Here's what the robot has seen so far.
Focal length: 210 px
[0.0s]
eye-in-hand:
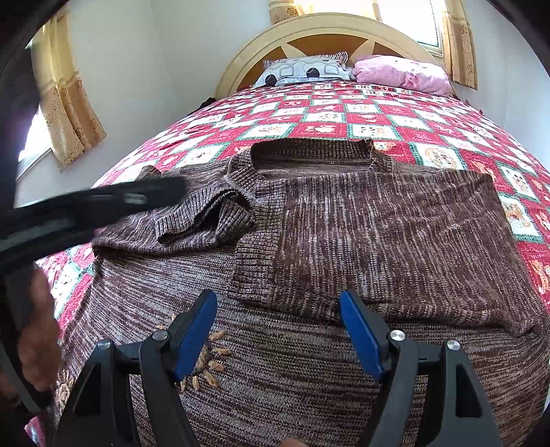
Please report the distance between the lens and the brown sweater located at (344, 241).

14 cm

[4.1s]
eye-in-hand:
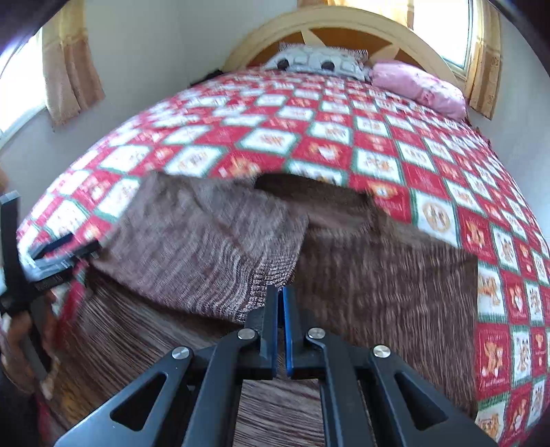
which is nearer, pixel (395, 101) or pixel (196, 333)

Pixel (196, 333)

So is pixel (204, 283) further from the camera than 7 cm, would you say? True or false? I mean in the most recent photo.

True

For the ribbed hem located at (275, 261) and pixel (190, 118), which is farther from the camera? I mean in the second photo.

Pixel (190, 118)

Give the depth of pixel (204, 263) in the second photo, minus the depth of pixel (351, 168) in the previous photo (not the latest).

-4 cm

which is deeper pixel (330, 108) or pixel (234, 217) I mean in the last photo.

Pixel (330, 108)

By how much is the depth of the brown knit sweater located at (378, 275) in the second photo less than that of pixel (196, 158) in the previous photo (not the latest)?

14 cm

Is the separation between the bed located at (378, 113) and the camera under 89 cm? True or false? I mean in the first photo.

True

